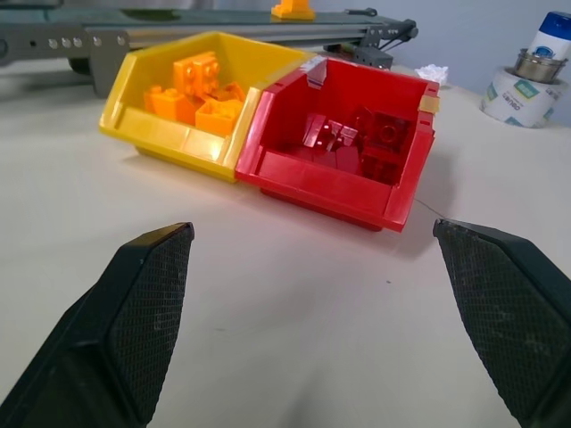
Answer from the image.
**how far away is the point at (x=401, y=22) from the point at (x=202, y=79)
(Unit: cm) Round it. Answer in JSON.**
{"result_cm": 56}

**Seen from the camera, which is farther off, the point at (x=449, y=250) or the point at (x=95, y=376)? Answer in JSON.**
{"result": "point at (x=449, y=250)"}

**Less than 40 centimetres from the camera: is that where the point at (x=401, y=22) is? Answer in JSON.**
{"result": false}

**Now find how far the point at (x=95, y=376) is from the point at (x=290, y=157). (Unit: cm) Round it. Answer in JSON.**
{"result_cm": 19}

